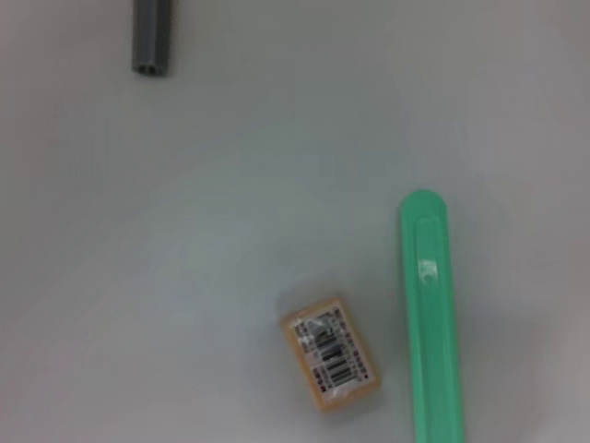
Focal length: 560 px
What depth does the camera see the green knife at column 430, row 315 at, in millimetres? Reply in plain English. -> The green knife at column 430, row 315 sits 182 millimetres from the camera.
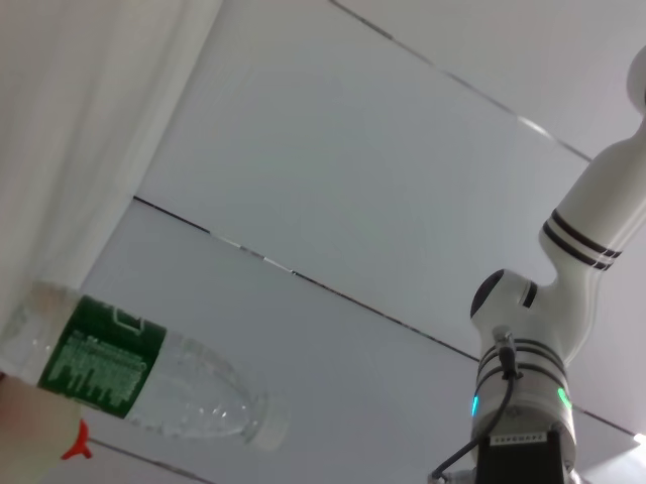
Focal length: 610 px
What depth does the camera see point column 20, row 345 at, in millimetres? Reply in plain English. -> Point column 20, row 345 sits 338 millimetres from the camera.
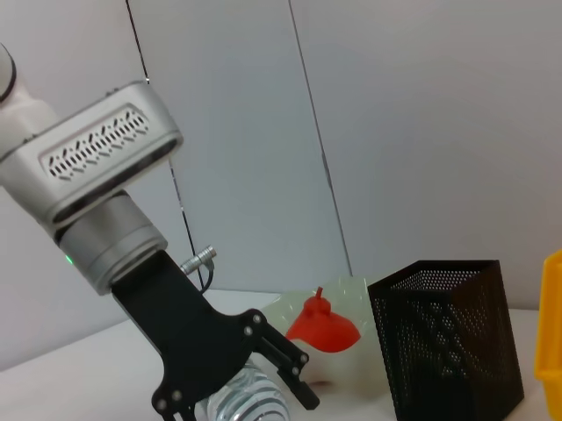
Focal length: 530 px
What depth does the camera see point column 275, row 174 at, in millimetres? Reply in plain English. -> Point column 275, row 174 sits 823 millimetres from the camera.
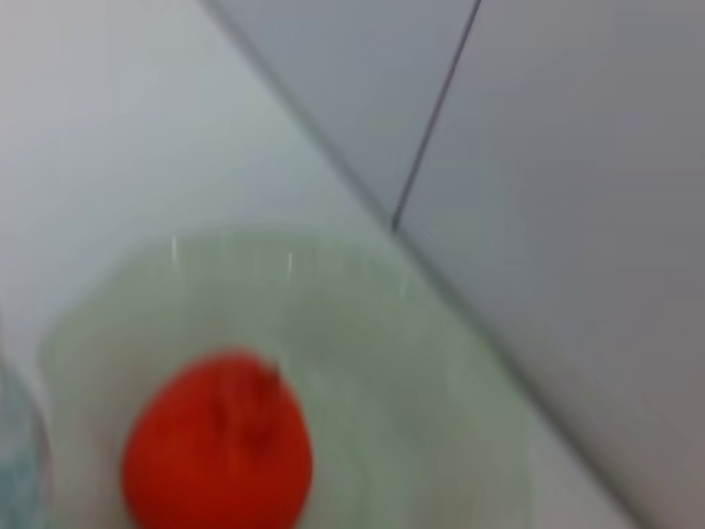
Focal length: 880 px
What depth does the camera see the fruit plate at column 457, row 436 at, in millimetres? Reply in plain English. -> The fruit plate at column 457, row 436 sits 424 millimetres from the camera.
